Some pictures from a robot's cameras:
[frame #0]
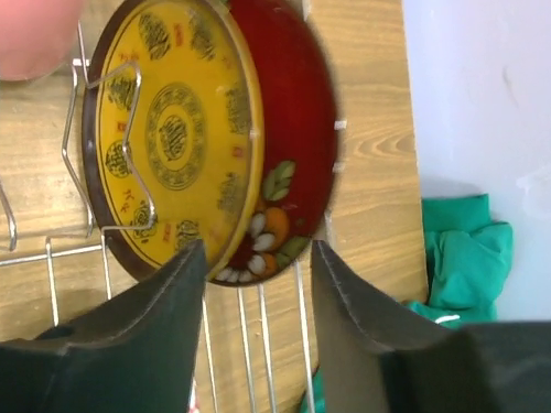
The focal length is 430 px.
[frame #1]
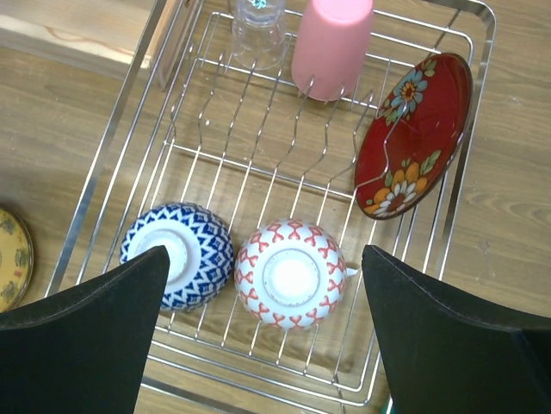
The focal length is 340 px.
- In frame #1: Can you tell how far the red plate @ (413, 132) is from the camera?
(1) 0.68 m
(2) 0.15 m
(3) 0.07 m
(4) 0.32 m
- (4)
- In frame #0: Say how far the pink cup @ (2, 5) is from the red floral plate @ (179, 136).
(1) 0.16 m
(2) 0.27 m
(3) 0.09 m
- (3)
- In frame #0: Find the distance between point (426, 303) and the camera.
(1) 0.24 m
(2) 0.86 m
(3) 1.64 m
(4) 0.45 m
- (4)
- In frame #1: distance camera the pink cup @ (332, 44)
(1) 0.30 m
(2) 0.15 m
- (1)
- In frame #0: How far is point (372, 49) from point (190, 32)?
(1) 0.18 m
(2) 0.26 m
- (2)
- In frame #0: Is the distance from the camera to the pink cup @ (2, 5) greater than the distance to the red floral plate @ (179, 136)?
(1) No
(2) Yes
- (1)
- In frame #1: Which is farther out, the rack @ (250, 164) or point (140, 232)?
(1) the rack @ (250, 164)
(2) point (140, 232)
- (1)
